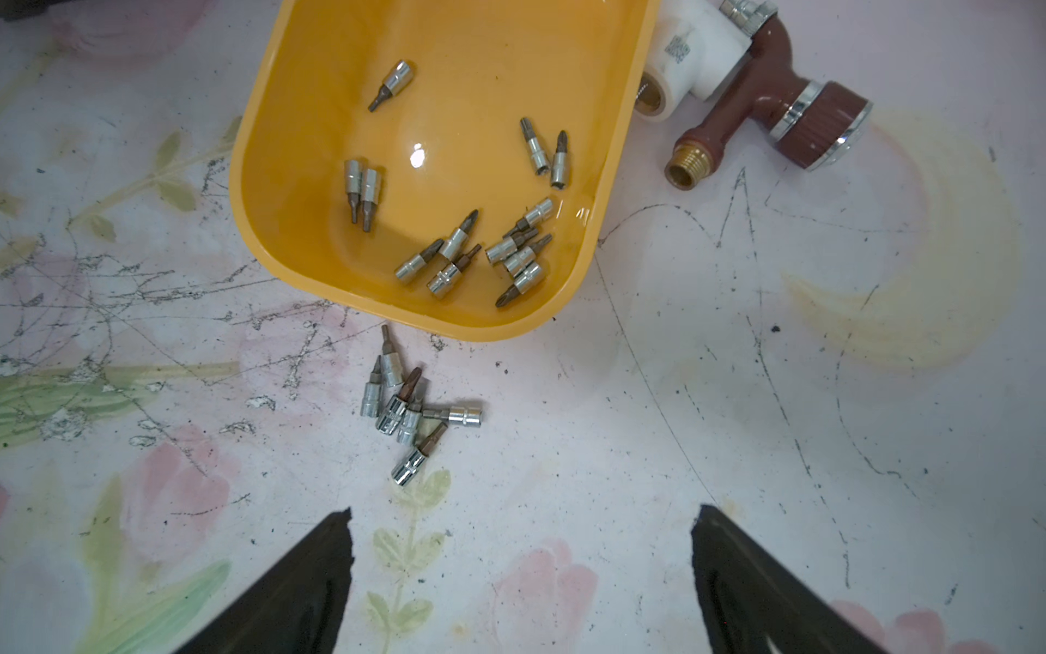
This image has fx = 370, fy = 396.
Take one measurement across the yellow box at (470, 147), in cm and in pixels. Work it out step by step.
Actual size: about 16.3 cm
Opposite edges: (253, 91), (611, 183)
Apparent size = sqrt((611 - 253)^2 + (183 - 91)^2) = 370 px
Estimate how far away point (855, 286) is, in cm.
22.1
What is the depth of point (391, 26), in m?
0.228
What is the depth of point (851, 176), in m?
0.226
